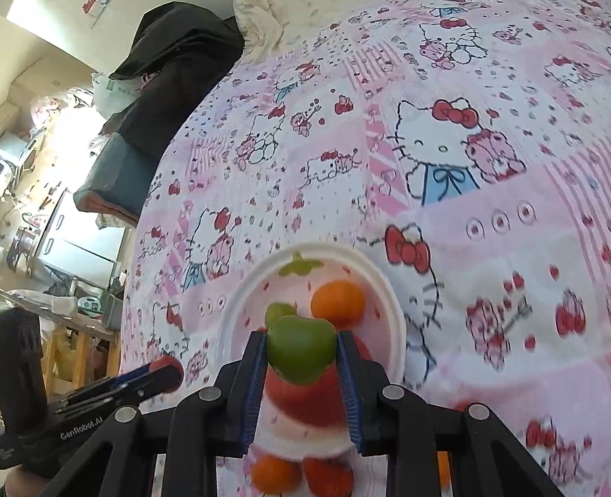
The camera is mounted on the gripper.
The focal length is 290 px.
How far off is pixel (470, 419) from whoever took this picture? 6.0 centimeters
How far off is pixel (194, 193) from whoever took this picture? 46.2 centimeters
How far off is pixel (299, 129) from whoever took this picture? 38.2 centimeters
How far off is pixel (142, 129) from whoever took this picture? 57.7 centimeters
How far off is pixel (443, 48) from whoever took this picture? 27.8 centimeters
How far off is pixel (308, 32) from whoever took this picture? 63.0 centimeters
